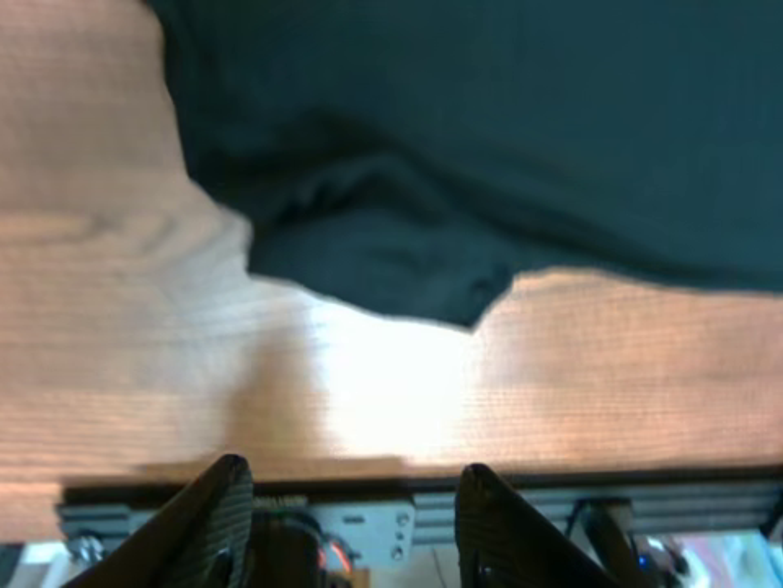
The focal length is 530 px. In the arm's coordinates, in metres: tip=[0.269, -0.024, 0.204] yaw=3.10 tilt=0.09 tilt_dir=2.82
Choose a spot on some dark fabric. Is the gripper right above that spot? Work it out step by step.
Dark fabric: pixel (447, 144)
Spot straight below the gripper: (322, 176)
Offset right in the image ≈ 0.066 m
Offset up in the image ≈ 0.015 m
Image right, in the arm's axes = (cos(yaw), sin(yaw)) = (cos(3.10), sin(3.10)) = (-0.999, 0.042)
Image up, in the arm's axes = (-sin(yaw), cos(yaw)) = (-0.042, -0.999)
Move = offset right × image right + offset up × image up = 0.066 × (-0.999, 0.042) + 0.015 × (-0.042, -0.999) = (-0.067, -0.012) m
Goal = tip + move = (0.269, -0.024) + (-0.067, -0.012) = (0.202, -0.036) m
Length of the move = √((-0.067)² + (-0.012)²) = 0.068 m
Lined up (within 0.02 m)? 0.068 ≥ 0.02, so no
